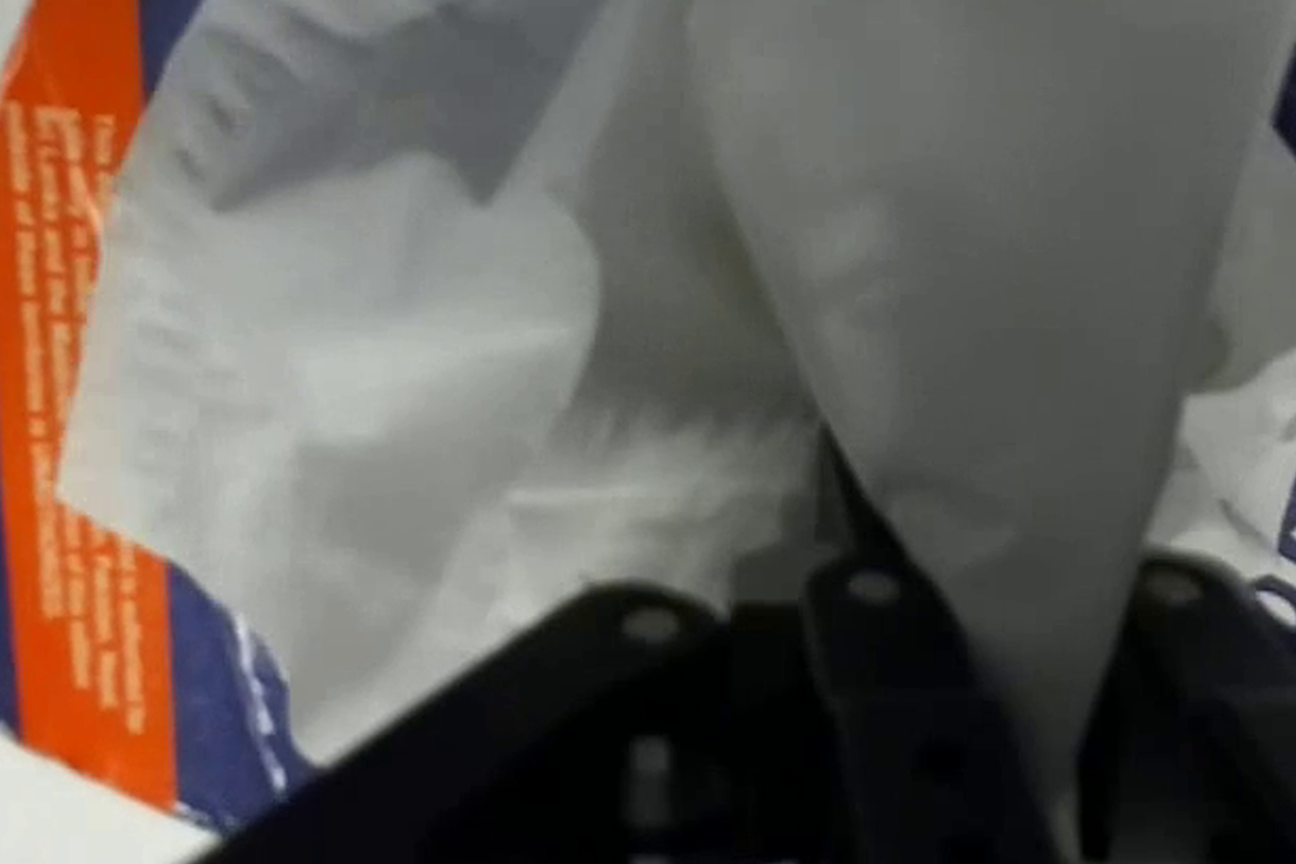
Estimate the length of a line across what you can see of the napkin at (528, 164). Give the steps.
True span ~ 12.3 cm
Edges: (132, 153), (1242, 185)
Apparent span = sqrt((1242 - 132)**2 + (185 - 153)**2) = 1110 px
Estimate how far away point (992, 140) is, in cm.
14.2
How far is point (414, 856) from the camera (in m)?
0.10
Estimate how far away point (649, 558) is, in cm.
15.9
